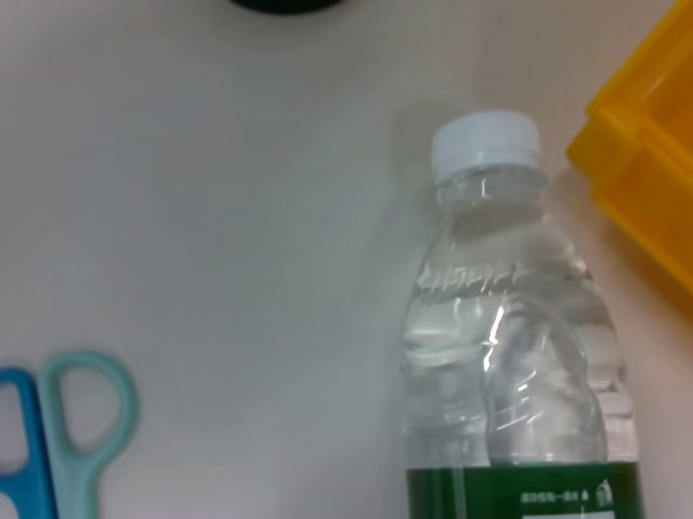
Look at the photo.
Q: Distance between the point at (x=15, y=390) and the point at (x=590, y=168) please
Answer in centimeters.
A: 18.2 cm.
Q: I'd like to know which is nearer the camera: the point at (x=465, y=401) or the point at (x=15, y=390).
A: The point at (x=465, y=401).
Q: How far does the point at (x=663, y=370) lie from the point of view of this shot? Answer in centimeters.
A: 21.2 cm.
Q: Can you tell how far the point at (x=5, y=374) is from the camera? Answer in centimeters.
A: 20.0 cm.
Q: What's the range from the camera to the point at (x=37, y=417)? Answer in centimeters.
A: 19.5 cm.
Q: How far is it from the point at (x=663, y=370) over to the point at (x=504, y=311)? Answer in centimeters.
A: 7.4 cm.
